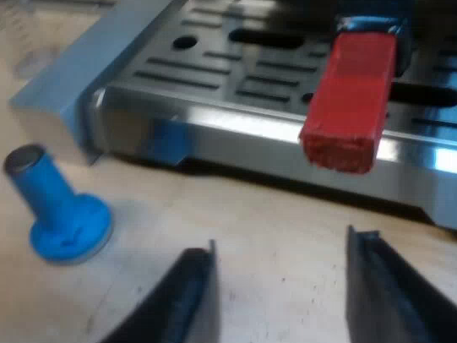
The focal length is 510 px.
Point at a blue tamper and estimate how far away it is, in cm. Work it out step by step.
Pixel: (70, 230)
Endpoints: (4, 168), (95, 251)
Size in the image = √((95 - 4)² + (251 - 168)²) = 123 px
Physical size ≈ 7.3 cm
Distance = focal length × physical size / size in the image = 510 × 7.3 / 123 = 30.3 cm
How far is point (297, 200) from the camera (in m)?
0.333
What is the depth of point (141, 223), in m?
0.339
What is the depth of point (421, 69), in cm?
31.4
